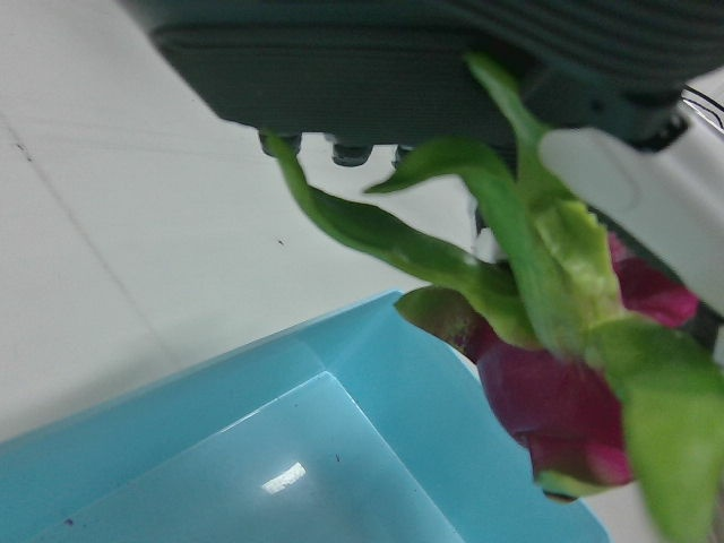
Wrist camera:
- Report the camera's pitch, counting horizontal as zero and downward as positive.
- 26°
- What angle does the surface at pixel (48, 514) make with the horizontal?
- 80°
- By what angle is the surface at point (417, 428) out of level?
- 84°
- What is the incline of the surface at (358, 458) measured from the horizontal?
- 1°
